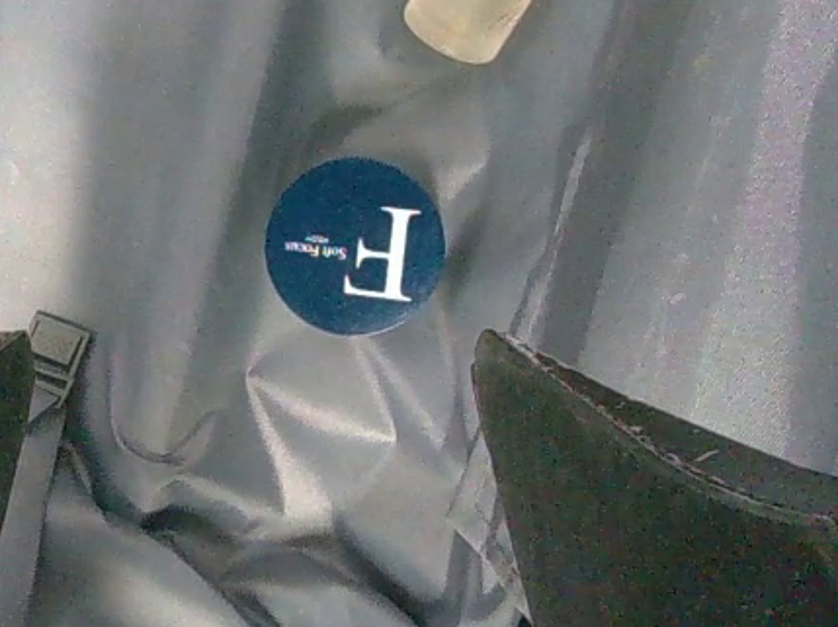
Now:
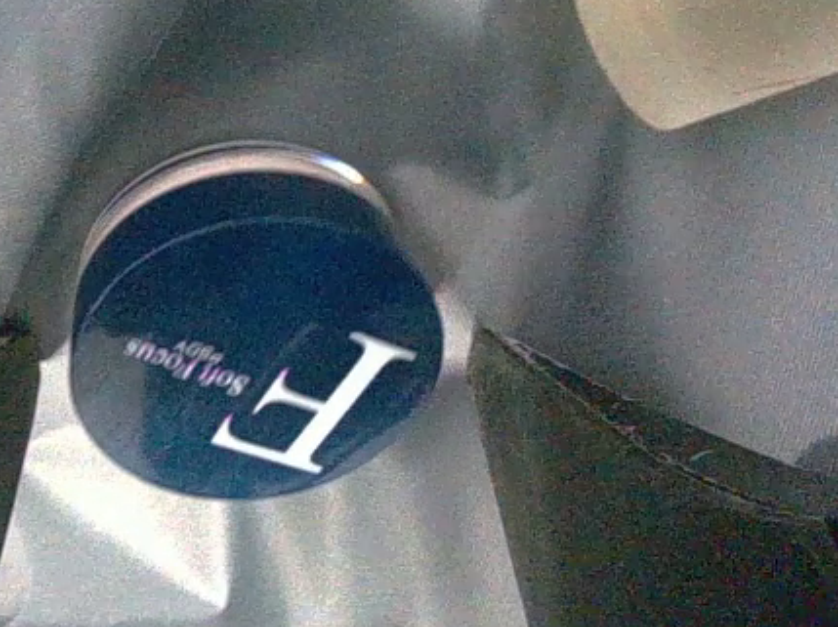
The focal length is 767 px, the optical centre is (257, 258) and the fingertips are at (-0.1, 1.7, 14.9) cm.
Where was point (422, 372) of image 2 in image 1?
[433, 222]
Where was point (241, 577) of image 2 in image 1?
[396, 412]
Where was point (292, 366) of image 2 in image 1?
[362, 234]
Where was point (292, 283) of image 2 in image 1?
[346, 192]
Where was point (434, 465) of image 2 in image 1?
[464, 309]
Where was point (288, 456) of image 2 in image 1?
[387, 292]
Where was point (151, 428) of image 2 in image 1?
[315, 293]
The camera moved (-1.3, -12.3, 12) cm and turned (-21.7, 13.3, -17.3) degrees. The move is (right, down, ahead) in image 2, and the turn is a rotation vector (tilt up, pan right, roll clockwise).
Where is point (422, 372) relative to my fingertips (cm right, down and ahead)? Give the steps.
Match in image 1: (433, 222)
Lens distortion: small
Without the rotation = (433, 222) rotated by (21.7, -13.3, 17.3) degrees = (308, -49)
Disparity in y = -49 - 372 = -421 px
Pixels from centre = -49 - 258 = -307 px
Depth = (focal length · move down - pixels from centre · move ahead) / disparity = (767 · (-12.3) - (-307) · 12) / (-421) = (-9434.1 - (-3684)) / (-421) = -5750.1 / (-421) = 13.7 cm
Right of the camera = (x - centre x) · depth / focal length = (422 - 257) · 13.7 / 767 = 2.9 cm
Down from the camera = (y - centre y) · depth / focal length = (372 - 258) · 13.7 / 767 = 2.0 cm
Offset = (right, down, depth) - fingertips = (2.9, 2.0, 13.7) - (-0.1, 1.7, 14.9) = (3.0, 0.3, -1.2) cm
Is that point where the fingertips would close? maybe
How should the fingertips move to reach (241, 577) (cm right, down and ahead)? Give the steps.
Match in image 1: (396, 412)
Lens distortion: small
Without the rotation = (396, 412) rotated by (21.7, -13.3, 17.3) degrees = (209, 128)
Disparity in y = 128 - 577 = -449 px
Pixels from centre = 128 - 258 = -130 px
Depth = (focal length · move down - pixels from centre · move ahead) / disparity = (767 · (-12.3) - (-130) · 12) / (-449) = (-9434.1 - (-1560)) / (-449) = -7874.1 / (-449) = 17.5 cm
Right of the camera = (x - centre x) · depth / focal length = (241 - 257) · 17.5 / 767 = -0.4 cm
Down from the camera = (y - centre y) · depth / focal length = (577 - 258) · 17.5 / 767 = 7.3 cm
Offset = (right, down, depth) - fingertips = (-0.4, 7.3, 17.5) - (-0.1, 1.7, 14.9) = (-0.3, 5.6, 2.6) cm
Is that point where the fingertips would close? no
